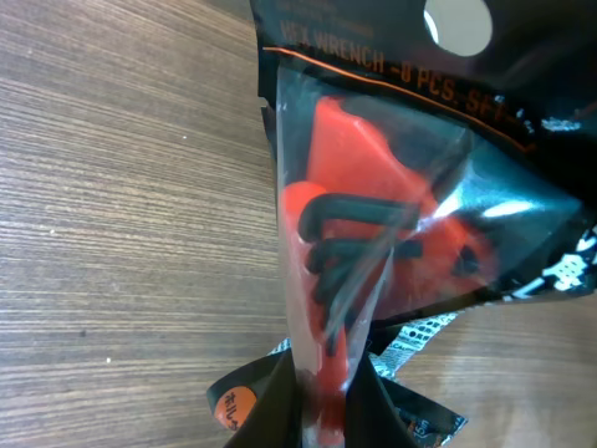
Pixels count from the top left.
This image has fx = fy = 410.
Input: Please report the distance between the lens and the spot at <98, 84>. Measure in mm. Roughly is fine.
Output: 234
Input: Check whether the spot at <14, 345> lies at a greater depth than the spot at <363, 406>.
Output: yes
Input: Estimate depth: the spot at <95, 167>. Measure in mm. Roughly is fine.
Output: 223
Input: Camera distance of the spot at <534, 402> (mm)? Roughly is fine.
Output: 386
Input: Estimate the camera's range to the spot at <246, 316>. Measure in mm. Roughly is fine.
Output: 250
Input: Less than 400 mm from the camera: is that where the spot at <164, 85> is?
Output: yes
